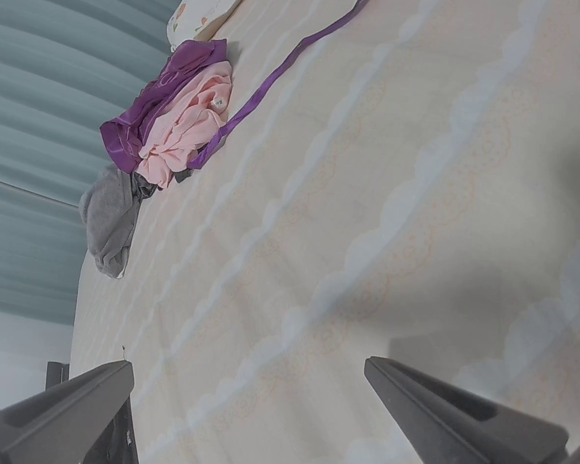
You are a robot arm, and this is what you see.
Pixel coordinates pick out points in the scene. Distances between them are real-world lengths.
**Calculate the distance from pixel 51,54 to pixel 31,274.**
about 181.1 centimeters

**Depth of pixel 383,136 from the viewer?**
about 14.0 centimeters

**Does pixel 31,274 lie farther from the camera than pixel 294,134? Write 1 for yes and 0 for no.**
1

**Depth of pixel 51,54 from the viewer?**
about 81.1 centimeters

